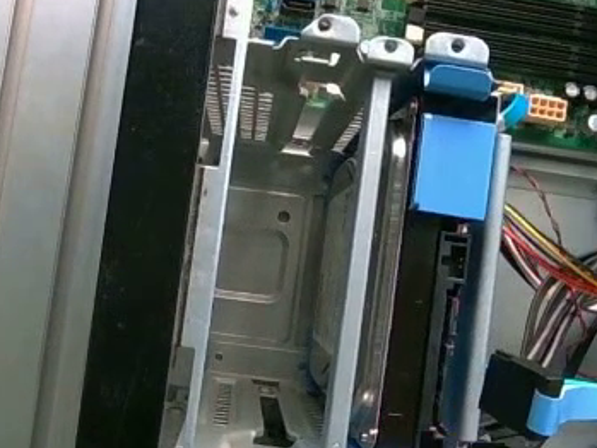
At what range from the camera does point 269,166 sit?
332 mm

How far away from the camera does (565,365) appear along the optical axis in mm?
335

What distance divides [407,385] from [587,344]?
19.6 centimetres

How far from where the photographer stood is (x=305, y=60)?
0.635 feet

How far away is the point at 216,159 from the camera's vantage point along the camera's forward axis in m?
0.170

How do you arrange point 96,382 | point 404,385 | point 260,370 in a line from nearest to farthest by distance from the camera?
point 96,382 → point 404,385 → point 260,370

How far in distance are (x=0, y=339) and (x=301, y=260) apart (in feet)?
0.494

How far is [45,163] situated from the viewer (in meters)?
0.330

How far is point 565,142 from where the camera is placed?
1.088 ft

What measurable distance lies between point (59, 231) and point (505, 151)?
224 mm

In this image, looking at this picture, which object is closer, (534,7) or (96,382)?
(96,382)

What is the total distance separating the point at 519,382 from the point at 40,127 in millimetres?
270

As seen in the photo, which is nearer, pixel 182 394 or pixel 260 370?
pixel 182 394

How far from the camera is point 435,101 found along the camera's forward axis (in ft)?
0.601

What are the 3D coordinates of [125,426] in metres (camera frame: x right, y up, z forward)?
(-0.040, -0.047, 0.153)

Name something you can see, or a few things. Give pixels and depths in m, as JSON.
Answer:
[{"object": "metal drive cage", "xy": [267, 264], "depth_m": 0.330}, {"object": "disk", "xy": [450, 298], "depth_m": 0.184}]

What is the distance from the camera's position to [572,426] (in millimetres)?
336

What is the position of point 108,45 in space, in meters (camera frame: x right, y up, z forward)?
(-0.094, 0.088, 0.337)
